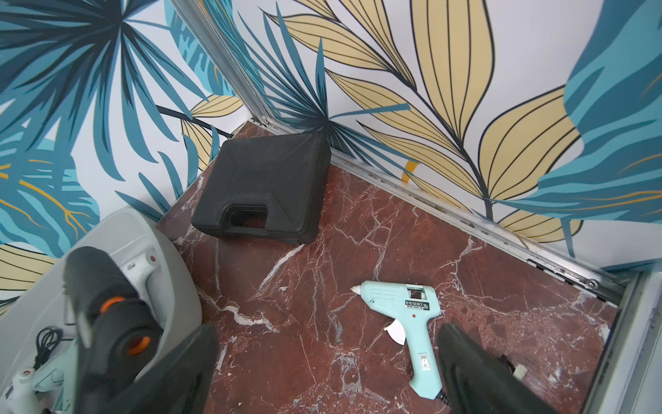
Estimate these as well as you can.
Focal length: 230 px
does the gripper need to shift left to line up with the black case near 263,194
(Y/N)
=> Y
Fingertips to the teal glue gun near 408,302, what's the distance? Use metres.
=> 0.238
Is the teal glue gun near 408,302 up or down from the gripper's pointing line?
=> down
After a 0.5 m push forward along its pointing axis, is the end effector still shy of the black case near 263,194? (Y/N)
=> N
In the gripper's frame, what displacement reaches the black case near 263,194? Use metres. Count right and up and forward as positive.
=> (-0.109, -0.076, 0.297)
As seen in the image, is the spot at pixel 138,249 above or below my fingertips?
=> above
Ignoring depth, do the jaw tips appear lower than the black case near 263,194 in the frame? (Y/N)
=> Y
